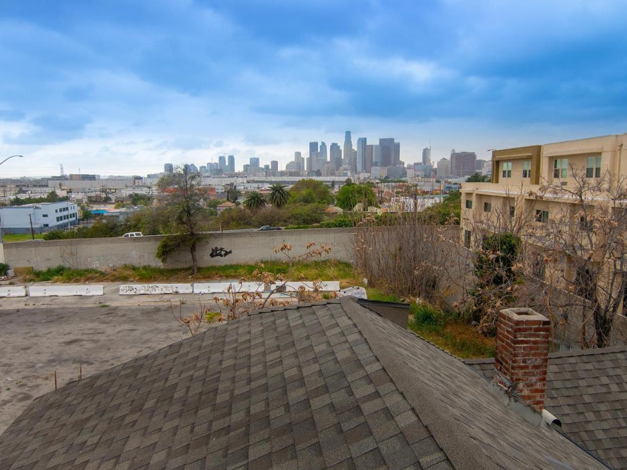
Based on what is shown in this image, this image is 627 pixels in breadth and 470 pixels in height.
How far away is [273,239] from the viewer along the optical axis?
35.2 metres

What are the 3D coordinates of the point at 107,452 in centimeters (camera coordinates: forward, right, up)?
(499, -227, -240)

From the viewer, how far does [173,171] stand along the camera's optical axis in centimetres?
3424

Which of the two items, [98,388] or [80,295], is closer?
[98,388]

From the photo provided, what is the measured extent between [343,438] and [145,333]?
2039cm

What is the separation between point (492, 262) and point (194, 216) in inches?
867

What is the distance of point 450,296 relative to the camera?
25.6 m

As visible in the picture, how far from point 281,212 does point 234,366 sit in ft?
191

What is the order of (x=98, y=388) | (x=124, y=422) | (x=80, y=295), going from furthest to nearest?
1. (x=80, y=295)
2. (x=98, y=388)
3. (x=124, y=422)

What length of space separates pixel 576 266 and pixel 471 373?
8768mm

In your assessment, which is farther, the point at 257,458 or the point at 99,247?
the point at 99,247

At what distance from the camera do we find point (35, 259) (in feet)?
109

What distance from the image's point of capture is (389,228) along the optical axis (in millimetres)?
25333

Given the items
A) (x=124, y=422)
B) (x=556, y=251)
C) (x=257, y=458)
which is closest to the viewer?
(x=257, y=458)

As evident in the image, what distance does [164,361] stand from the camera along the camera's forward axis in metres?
7.23

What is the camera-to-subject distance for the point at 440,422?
10.8 ft

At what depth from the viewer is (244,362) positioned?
6.01 meters

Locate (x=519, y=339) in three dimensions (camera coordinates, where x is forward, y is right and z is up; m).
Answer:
(6.28, 2.92, -1.48)

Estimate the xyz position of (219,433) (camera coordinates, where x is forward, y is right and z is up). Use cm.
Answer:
(447, -93, -198)

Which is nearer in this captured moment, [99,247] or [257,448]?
[257,448]

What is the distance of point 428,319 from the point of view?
836 inches

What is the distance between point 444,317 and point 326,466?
65.0 feet

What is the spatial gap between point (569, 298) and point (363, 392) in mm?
13161
